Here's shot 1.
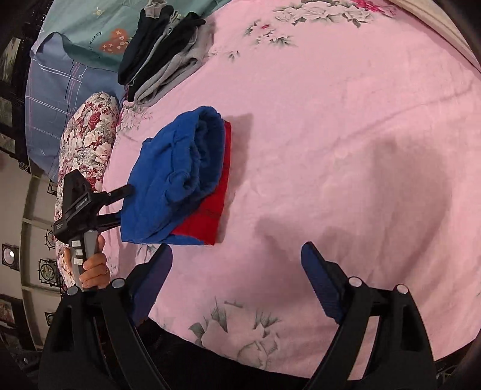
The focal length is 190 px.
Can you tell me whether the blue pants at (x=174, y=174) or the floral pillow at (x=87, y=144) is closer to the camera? The blue pants.
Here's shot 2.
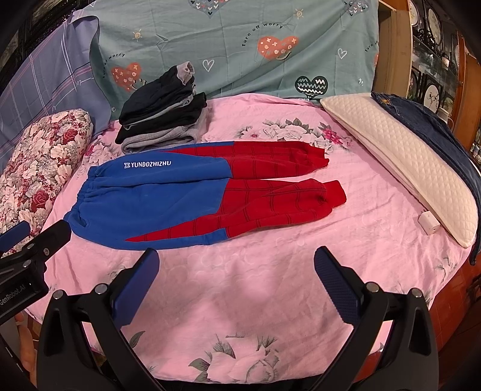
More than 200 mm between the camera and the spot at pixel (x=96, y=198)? Yes.
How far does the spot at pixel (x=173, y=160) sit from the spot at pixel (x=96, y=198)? Approx. 226 mm.
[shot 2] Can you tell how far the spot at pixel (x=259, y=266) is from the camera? Approx. 255 mm.
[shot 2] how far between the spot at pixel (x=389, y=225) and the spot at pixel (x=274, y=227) Approx. 248 mm.
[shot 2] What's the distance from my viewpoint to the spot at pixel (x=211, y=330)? Approx. 181 mm.
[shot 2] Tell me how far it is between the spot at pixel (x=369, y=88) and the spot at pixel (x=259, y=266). Approx. 891 mm.
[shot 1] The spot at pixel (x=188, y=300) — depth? Approx. 182 mm.
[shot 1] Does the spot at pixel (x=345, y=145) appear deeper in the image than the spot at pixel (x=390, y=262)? Yes.
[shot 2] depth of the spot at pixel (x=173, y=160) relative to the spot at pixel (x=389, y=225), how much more Approx. 165 mm.
